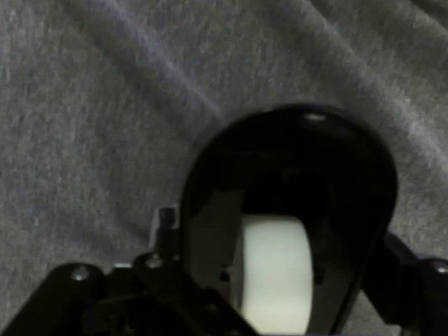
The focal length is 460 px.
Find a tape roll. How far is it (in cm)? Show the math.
Location: (277, 271)
Edge pixels: (243, 273), (313, 276)
Size in pixels = √((313 − 243)² + (276 − 273)²) = 70 px
True size ≈ 2.3 cm
Depth = focal length × true size / size in pixels = 460 × 2.3 / 70 = 15.1 cm
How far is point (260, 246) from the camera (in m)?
0.15
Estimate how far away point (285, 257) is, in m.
0.15
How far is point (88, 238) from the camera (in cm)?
20.9
